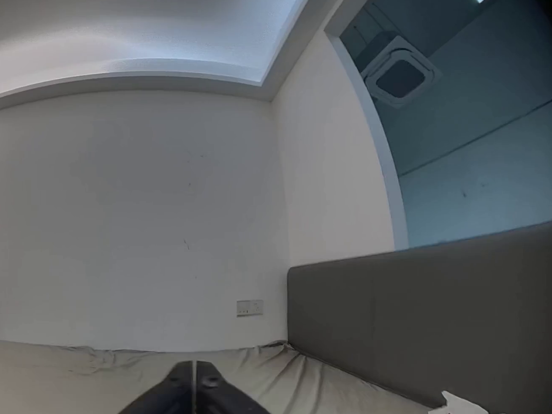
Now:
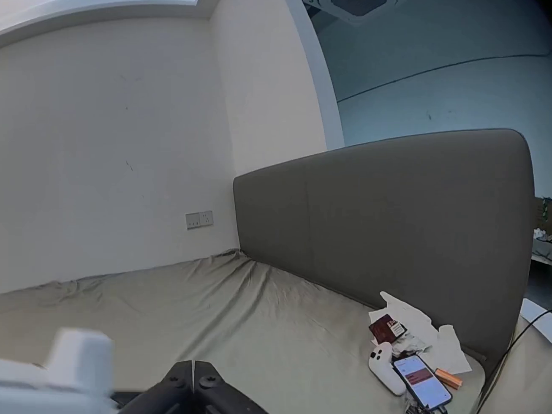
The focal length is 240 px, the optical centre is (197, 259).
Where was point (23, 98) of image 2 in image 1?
[86, 152]
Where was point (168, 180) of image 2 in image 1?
[223, 264]
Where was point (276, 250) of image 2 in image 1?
[330, 347]
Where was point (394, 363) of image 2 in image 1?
out of view
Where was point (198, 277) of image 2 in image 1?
[248, 370]
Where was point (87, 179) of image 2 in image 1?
[141, 250]
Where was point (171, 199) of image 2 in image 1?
[224, 283]
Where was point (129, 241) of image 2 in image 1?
[174, 321]
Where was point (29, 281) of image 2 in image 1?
[61, 339]
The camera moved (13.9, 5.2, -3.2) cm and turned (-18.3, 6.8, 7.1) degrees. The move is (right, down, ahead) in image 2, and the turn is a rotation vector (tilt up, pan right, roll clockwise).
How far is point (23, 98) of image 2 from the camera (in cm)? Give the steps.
Same point in image 1: (86, 152)
Lens distortion: too large to triangulate
Depth by eye ≈ 105.6 cm
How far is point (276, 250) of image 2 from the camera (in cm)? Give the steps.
Same point in image 1: (330, 347)
Lens distortion: too large to triangulate
Depth by eye ≈ 113.0 cm
